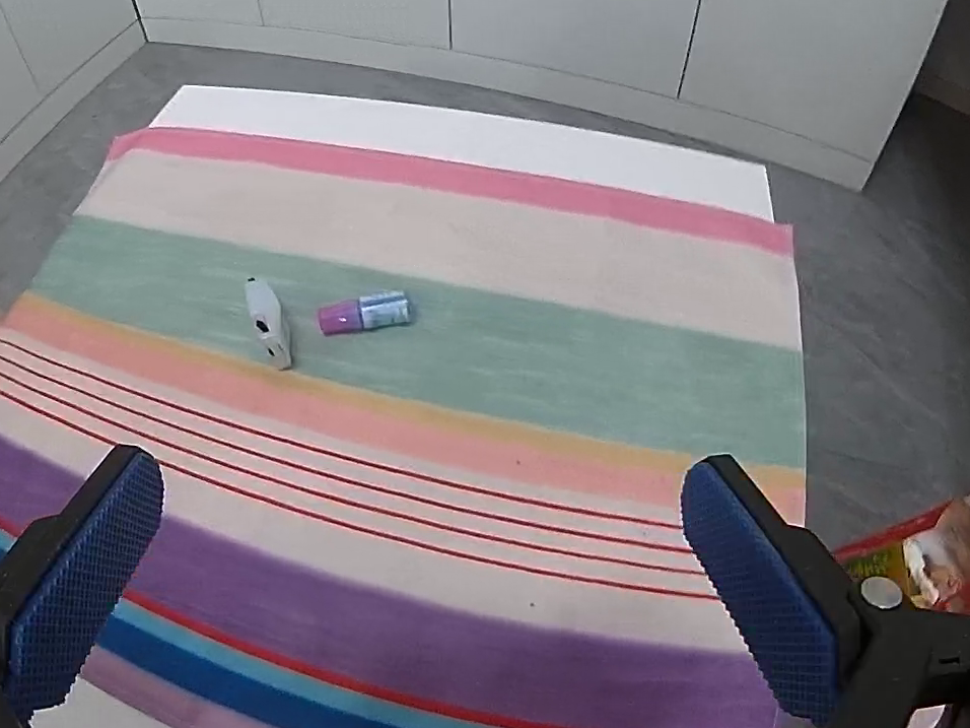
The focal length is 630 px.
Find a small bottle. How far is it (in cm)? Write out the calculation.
Location: (390, 307)
Opposite edges: (317, 319), (410, 305)
Size in the image = √((410 − 317)² + (319 − 305)²) = 94 px
Actual size ≈ 5.6 cm
Depth = focal length × actual size / size in the image = 630 × 5.6 / 94 = 37.5 cm
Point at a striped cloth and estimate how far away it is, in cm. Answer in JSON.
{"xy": [417, 582], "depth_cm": 28.7}
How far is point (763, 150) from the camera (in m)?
1.092
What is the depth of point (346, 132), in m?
0.500
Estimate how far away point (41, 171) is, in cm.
123.3
